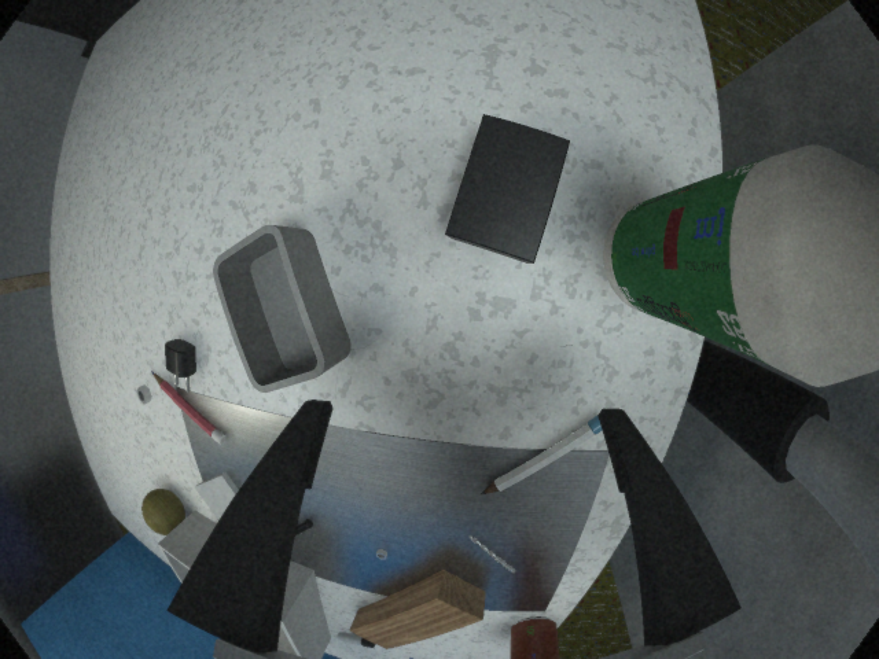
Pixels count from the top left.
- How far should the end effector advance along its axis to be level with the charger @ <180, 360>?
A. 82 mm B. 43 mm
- A. 82 mm
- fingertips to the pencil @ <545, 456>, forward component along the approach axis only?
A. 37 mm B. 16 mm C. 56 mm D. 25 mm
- A. 37 mm
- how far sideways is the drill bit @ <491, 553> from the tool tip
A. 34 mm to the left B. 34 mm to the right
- B. 34 mm to the right
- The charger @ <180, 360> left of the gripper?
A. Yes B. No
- A. Yes
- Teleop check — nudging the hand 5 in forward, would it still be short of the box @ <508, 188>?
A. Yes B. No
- B. No
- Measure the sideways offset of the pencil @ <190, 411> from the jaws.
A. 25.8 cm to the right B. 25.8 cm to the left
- B. 25.8 cm to the left
